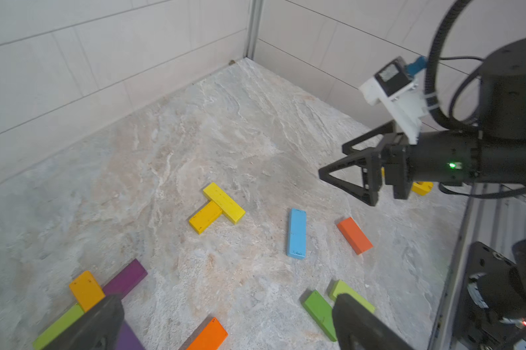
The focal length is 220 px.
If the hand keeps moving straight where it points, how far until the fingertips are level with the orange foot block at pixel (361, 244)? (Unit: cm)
24
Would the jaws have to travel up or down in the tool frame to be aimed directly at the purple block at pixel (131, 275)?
down
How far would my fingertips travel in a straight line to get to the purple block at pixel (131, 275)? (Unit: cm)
29
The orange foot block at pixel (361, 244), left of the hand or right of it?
right
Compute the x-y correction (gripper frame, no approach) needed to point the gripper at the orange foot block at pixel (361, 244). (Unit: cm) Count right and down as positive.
23, 19
